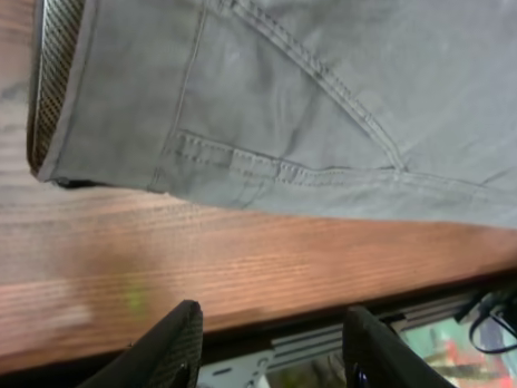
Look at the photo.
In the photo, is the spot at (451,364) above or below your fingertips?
below
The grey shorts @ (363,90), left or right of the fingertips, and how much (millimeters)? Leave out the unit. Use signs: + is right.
49
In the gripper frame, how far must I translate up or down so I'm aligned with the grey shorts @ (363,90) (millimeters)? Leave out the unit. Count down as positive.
-35
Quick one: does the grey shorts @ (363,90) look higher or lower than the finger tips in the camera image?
higher
